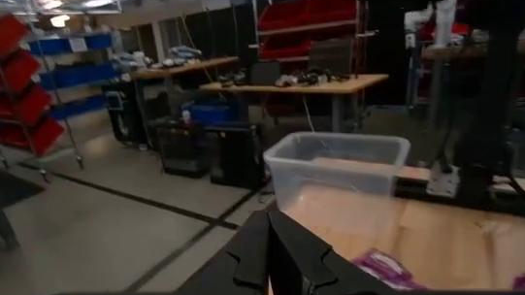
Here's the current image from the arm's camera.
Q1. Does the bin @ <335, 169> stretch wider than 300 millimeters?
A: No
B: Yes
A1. A

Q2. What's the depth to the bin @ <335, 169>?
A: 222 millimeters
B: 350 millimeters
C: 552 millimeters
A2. C

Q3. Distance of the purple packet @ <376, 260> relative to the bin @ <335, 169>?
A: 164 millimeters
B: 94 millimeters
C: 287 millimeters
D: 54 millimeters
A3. A

